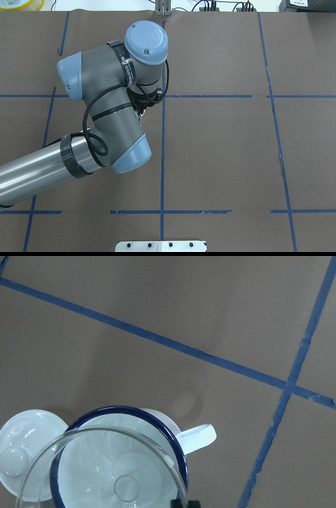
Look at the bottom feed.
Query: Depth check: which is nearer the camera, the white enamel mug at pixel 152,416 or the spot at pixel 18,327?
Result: the white enamel mug at pixel 152,416
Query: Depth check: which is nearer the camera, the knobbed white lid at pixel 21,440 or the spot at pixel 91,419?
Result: the spot at pixel 91,419
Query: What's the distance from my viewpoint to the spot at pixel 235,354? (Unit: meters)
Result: 0.276 m
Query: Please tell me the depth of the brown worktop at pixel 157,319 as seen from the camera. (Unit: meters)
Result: 0.290 m
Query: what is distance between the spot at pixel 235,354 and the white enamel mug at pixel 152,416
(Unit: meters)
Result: 0.135 m
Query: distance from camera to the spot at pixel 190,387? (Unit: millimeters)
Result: 281 mm
